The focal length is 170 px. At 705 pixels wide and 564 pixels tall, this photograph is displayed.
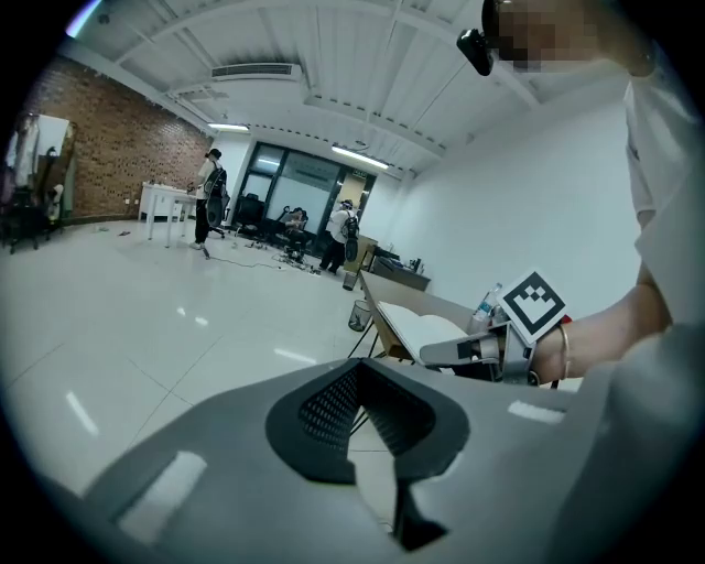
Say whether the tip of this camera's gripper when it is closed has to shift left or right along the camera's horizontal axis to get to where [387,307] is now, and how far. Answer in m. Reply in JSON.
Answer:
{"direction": "right", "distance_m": 0.069}

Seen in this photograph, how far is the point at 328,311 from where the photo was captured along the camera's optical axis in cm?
182.3

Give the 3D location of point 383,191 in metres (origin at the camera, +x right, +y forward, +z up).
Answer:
(0.688, 3.725, 2.155)

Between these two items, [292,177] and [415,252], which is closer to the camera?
[415,252]

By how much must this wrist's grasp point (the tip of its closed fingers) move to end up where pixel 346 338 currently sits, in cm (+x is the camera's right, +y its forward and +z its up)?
(-9.0, 135.4, -48.4)

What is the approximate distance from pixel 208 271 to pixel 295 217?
2.429m

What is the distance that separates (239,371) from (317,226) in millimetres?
3789

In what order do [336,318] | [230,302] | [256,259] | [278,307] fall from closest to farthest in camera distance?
[230,302] < [278,307] < [336,318] < [256,259]

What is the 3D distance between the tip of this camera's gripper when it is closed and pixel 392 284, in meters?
0.677

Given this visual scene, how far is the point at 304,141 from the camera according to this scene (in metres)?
3.225

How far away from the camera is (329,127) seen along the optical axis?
8.536 feet

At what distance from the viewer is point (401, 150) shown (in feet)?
9.008

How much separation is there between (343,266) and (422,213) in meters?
2.168

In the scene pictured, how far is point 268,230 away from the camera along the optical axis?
379.7 centimetres

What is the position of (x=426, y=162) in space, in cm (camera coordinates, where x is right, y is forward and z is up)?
(143.0, 278.2, 235.9)

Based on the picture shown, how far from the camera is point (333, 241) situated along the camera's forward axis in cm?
300.6

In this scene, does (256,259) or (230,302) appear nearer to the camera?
(230,302)

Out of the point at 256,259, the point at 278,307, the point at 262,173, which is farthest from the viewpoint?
the point at 262,173

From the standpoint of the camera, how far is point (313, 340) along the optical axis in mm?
1280

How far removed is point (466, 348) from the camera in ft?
0.567

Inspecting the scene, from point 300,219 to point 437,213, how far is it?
2.896 m

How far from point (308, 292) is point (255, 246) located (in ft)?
6.464

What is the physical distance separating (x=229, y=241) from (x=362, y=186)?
3.272 metres

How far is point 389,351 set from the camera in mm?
284

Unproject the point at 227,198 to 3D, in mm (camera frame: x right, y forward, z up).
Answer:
(-2745, 2845, 1743)

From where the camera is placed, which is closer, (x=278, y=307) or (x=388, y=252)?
(x=278, y=307)

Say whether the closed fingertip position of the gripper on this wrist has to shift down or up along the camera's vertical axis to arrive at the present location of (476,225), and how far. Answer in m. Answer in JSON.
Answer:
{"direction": "up", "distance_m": 0.575}
